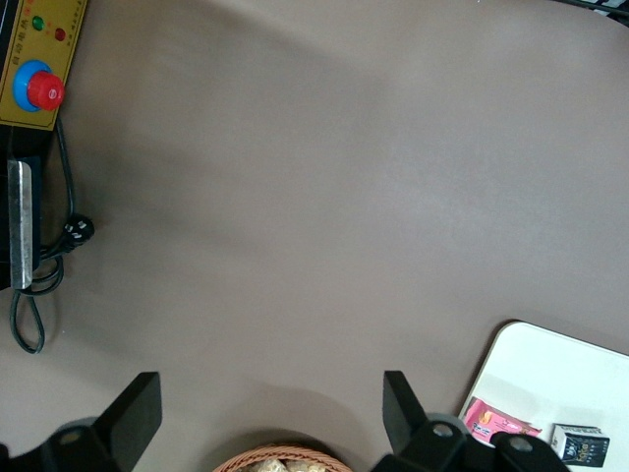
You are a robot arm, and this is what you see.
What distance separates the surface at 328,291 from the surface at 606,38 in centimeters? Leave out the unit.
46.7
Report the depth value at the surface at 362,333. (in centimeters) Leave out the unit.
53.7
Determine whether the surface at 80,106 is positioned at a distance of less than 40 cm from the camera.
No.
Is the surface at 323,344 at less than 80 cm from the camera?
Yes.
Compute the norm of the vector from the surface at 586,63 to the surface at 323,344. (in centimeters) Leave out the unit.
49.4
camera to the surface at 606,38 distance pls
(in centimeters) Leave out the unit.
46.4
